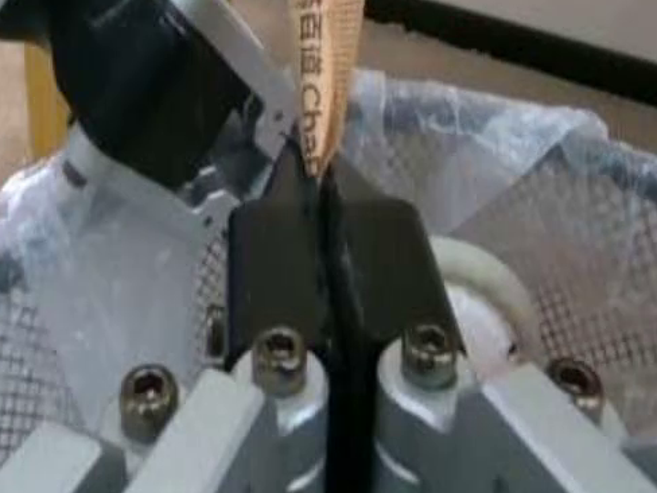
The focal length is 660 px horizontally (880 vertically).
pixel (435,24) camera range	43 inches
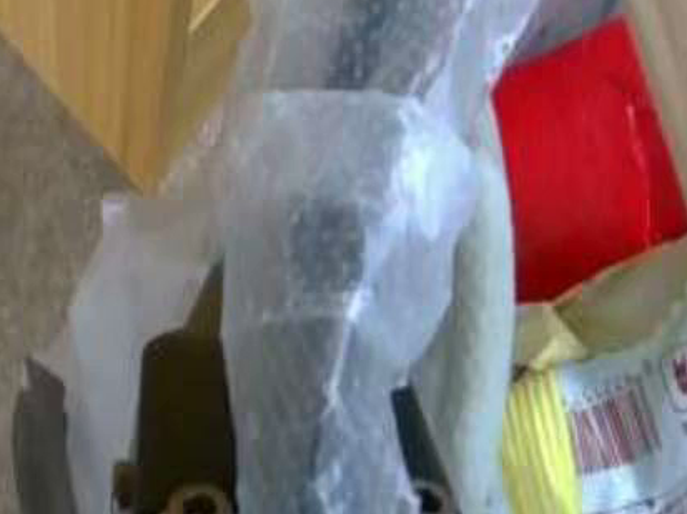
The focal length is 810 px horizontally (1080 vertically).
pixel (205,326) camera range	5 inches
